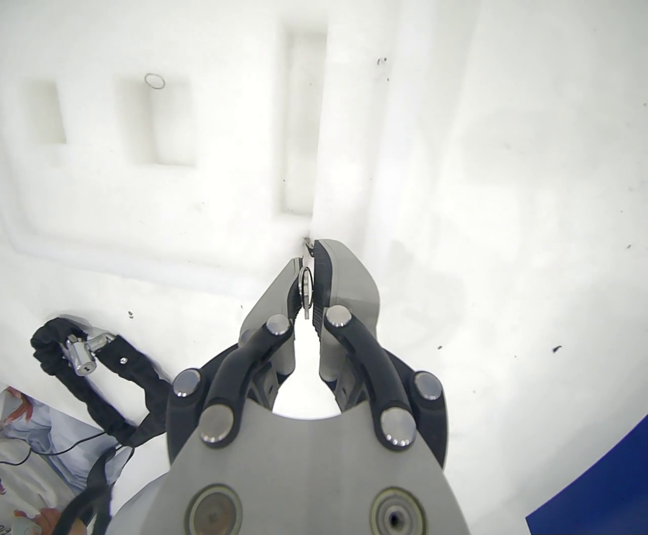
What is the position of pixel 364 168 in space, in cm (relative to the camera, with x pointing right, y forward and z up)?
(2.6, 13.4, 4.9)

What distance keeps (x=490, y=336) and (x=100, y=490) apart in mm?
929

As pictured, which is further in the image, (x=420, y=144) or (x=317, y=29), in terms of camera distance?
(x=420, y=144)

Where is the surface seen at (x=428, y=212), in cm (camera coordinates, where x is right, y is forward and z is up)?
(7.5, 16.2, 3.0)

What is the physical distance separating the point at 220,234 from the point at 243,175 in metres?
0.042

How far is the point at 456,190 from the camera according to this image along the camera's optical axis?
154 mm

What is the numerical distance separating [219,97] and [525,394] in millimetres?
334

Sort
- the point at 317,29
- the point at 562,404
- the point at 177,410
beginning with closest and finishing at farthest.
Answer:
the point at 177,410 → the point at 317,29 → the point at 562,404

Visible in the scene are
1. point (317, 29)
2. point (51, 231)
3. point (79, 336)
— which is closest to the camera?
point (317, 29)

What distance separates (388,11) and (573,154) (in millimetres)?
137

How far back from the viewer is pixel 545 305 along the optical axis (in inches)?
6.76

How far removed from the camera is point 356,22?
10.6 centimetres

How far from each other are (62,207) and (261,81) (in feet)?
0.579

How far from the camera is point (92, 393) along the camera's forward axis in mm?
321

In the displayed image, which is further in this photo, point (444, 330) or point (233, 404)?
point (444, 330)

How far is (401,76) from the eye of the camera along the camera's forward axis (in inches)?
4.50

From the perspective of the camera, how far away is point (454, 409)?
22.6 centimetres

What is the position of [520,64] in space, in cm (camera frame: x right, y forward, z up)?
(11.3, 12.2, 10.7)

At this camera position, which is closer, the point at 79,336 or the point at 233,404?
the point at 233,404

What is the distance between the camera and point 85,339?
0.261 m

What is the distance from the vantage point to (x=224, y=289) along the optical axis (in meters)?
0.174

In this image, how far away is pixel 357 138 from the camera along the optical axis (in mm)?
129

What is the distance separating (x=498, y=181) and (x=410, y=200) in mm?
56
